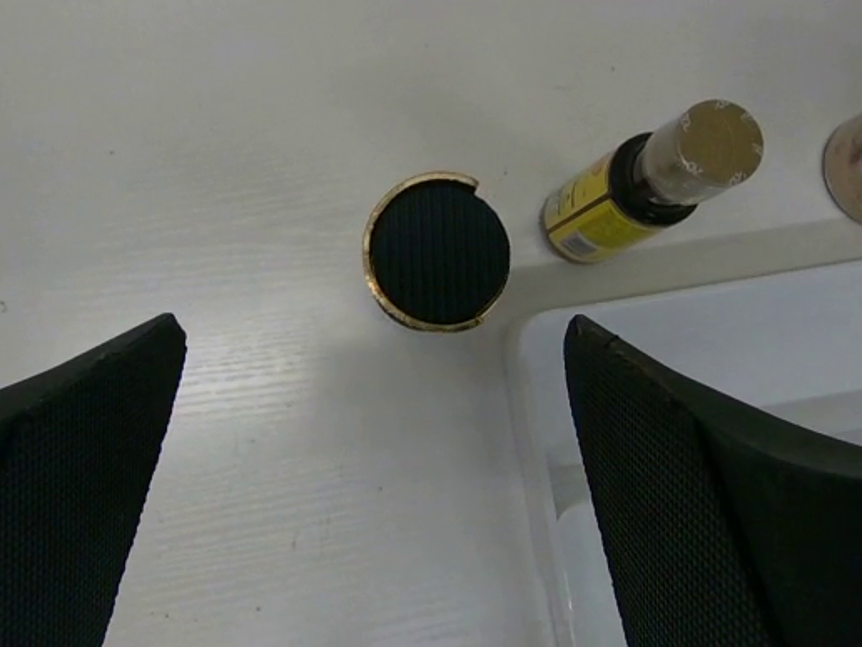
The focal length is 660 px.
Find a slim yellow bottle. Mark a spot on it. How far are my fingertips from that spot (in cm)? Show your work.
Where the fingertips would meet: pixel (369, 325), depth ≈ 14.9 cm
Slim yellow bottle: pixel (642, 188), depth ≈ 23.1 cm
Ahead = object depth − fingertip depth = 23.1 − 14.9 = 8.2 cm
Right of the fingertips ≈ 9.3 cm
Down from the fingertips ≈ -3.9 cm
Distance = √(ahead² + right² + down²) = √(8.2² + 9.3² + (-3.9)²) = 13.0 cm
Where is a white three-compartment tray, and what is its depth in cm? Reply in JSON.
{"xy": [824, 346], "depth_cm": 34.1}
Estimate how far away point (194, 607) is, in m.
0.322
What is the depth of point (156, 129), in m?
0.352
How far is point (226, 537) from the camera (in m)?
0.326
